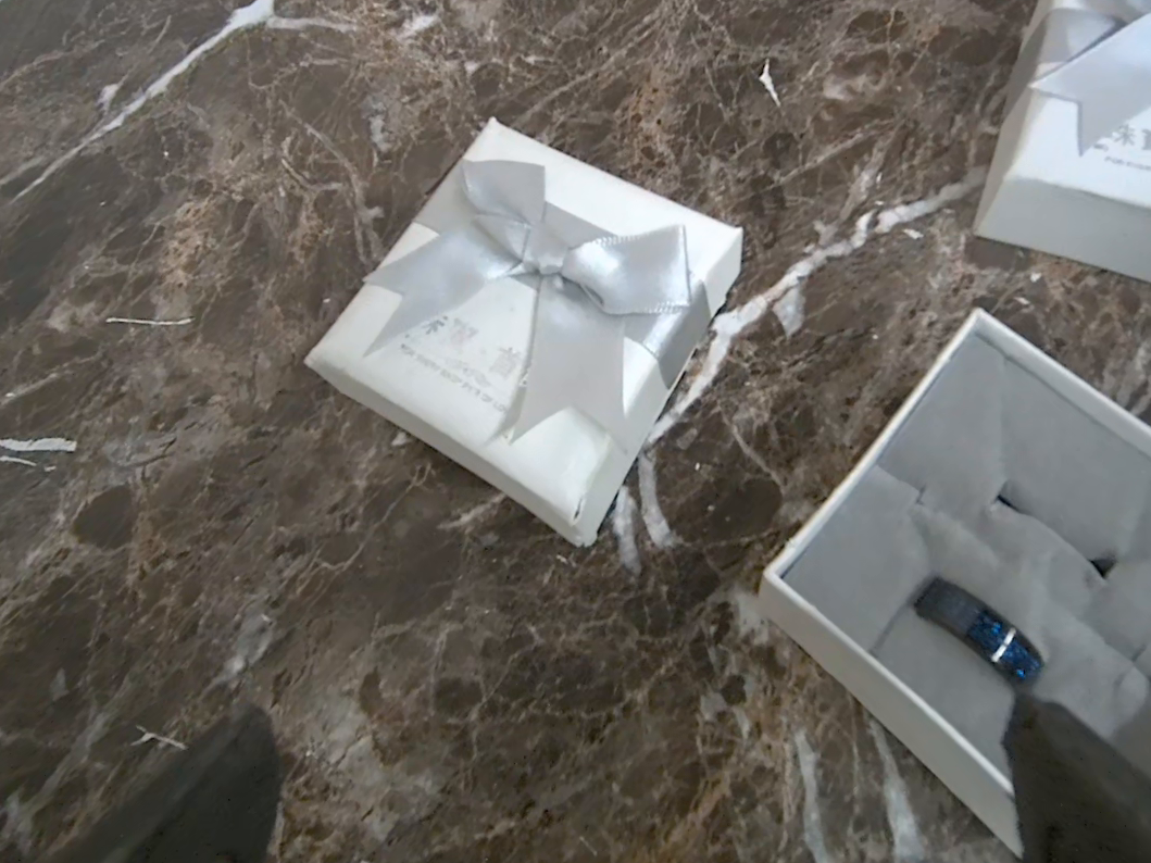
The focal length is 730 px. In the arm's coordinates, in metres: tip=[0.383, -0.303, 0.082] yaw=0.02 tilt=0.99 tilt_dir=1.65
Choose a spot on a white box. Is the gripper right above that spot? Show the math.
White box: at (965, 765)
Where the gripper would land: (675, 753)
Error right in the picture ≈ 0.055 m
Error up in the picture ≈ -0.003 m
Picture right, in the arm's axes = (cos(yaw), sin(yaw)) = (cos(0.02), sin(0.02)) = (1.000, 0.020)
Picture up, in the arm's axes = (-sin(yaw), cos(yaw)) = (-0.020, 1.000)
Move = error right × picture right + error up × picture up = 0.055 × (1.000, 0.020) + (-0.003) × (-0.020, 1.000) = (0.055, -0.002) m
Goal = tip + move = (0.383, -0.303) + (0.055, -0.002) = (0.438, -0.305) m
Length of the move = √(0.055² + (-0.002)²) = 0.055 m
Lined up (within 0.02 m)? 0.055 ≥ 0.02, so no
